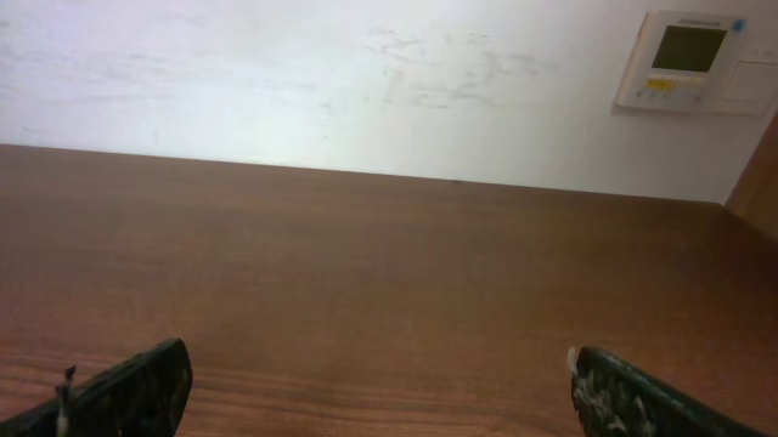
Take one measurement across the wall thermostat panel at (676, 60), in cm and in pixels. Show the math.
True span ≈ 14.5 cm
Edge pixels: (631, 57), (733, 66)
Span in pixels = √((733 − 631)² + (66 − 57)²) = 102 px
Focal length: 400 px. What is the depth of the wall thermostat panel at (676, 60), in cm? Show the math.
Distance from the camera = focal length × true span / span in pixels = 400 × 14.5 / 102 = 56.9 cm
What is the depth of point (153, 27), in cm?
52.8
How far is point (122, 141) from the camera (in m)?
0.604
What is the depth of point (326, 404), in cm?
27.1
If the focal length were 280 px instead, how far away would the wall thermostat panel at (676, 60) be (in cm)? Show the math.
Distance from the camera = focal length × true span / span in pixels = 280 × 14.5 / 102 = 39.8 cm
